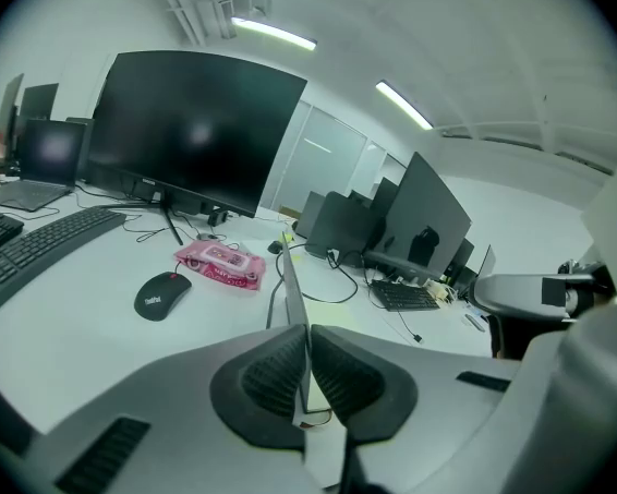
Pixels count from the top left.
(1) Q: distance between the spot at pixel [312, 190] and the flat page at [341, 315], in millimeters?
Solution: 3153 mm
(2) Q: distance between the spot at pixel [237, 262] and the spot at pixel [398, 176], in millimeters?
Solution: 4337 mm
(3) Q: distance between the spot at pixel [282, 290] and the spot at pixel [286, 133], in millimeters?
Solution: 3262 mm
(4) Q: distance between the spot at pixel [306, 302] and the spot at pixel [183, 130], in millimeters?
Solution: 517 mm
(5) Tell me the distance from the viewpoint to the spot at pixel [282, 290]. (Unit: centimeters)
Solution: 36.9 cm
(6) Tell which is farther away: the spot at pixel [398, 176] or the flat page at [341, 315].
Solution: the spot at pixel [398, 176]
